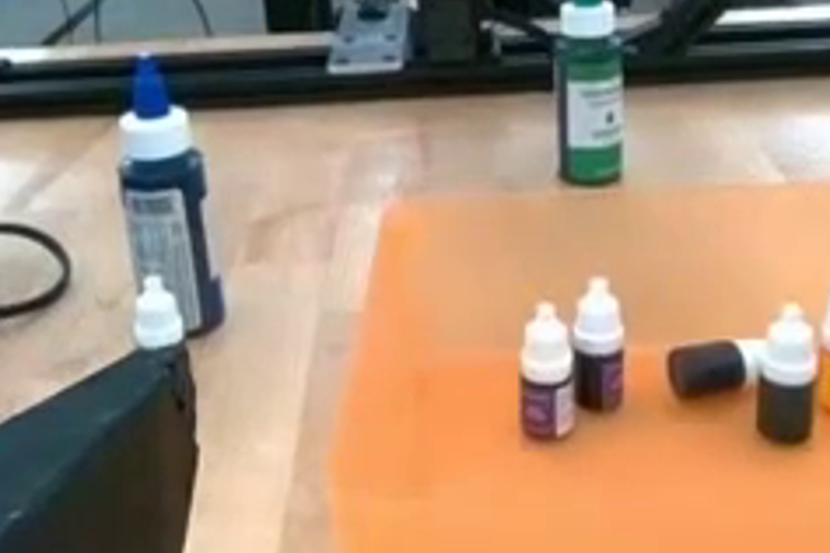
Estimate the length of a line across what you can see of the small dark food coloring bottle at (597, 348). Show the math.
True size ≈ 4.9 cm
Endpoints: (597, 278), (597, 411)
Size in pixels = 411 - 278 = 133 px
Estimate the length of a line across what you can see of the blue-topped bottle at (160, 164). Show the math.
True size ≈ 11.1 cm
Endpoints: (146, 57), (182, 320)
Size in pixels = sqrt((182 - 146)^2 + (320 - 57)^2) = 265 px
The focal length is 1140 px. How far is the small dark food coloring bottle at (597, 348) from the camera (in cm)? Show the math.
Distance = focal length * true size / size in pixels = 1140 * 4.9 / 133 = 42.0 cm
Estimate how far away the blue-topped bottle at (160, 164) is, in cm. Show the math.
Distance = focal length * true size / size in pixels = 1140 * 11.1 / 265 = 47.8 cm
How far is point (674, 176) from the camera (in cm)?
59.3
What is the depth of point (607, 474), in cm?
37.4
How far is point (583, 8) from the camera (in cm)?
54.2
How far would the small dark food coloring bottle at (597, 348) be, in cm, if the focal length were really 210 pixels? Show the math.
Distance = focal length * true size / size in pixels = 210 * 4.9 / 133 = 7.7 cm
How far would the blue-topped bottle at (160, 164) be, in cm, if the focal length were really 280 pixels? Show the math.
Distance = focal length * true size / size in pixels = 280 * 11.1 / 265 = 11.7 cm
